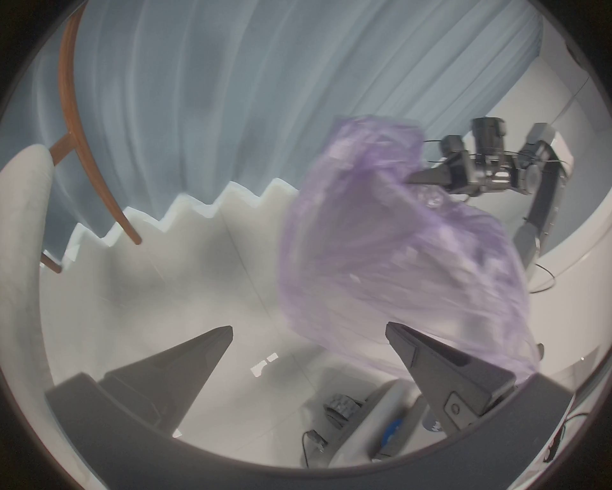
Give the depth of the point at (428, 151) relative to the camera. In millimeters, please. About 1093 mm.
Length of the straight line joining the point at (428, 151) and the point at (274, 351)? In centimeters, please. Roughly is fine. About 173 cm.
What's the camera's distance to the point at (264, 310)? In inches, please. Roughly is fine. About 19 in.
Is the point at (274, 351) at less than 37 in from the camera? Yes.
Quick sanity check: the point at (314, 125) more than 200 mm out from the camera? Yes.
